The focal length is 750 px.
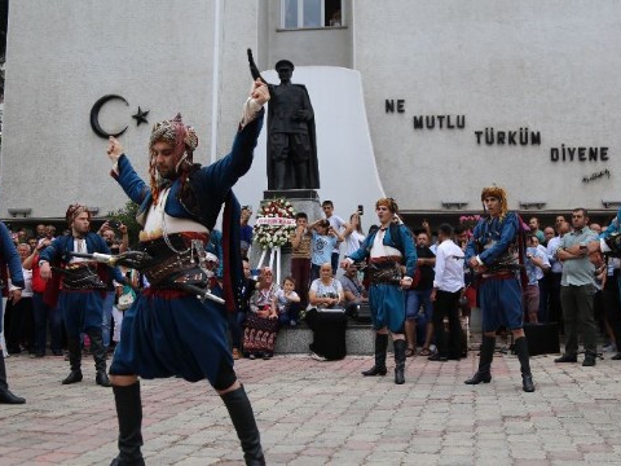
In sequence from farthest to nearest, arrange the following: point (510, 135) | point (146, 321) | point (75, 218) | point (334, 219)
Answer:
1. point (510, 135)
2. point (334, 219)
3. point (75, 218)
4. point (146, 321)

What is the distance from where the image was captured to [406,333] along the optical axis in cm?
1199

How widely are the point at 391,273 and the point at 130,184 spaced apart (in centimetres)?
463

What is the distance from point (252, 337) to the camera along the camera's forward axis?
454 inches

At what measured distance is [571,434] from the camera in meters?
5.45

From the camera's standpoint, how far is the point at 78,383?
345 inches

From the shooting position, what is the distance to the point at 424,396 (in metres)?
7.44

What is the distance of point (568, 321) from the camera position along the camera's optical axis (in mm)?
10810

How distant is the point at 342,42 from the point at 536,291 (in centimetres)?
1249

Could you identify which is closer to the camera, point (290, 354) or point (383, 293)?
point (383, 293)

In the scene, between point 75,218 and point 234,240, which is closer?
point 234,240

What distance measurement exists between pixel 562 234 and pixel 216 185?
9570mm

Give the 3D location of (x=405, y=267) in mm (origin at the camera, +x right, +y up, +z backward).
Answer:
(1115, -402, -8848)

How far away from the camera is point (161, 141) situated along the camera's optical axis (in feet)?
14.5

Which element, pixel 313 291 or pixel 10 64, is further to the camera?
pixel 10 64

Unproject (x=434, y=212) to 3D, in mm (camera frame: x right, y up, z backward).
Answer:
(3420, 555, -20887)

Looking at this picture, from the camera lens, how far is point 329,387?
26.8 feet

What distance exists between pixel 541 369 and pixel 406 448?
207 inches

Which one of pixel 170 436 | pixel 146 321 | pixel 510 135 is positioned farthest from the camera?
pixel 510 135

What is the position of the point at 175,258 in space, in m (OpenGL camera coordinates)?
(-0.77, -0.14, -4.29)

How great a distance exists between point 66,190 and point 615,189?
15.5 meters

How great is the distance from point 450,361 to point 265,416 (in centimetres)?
530

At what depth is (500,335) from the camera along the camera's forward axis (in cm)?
1346
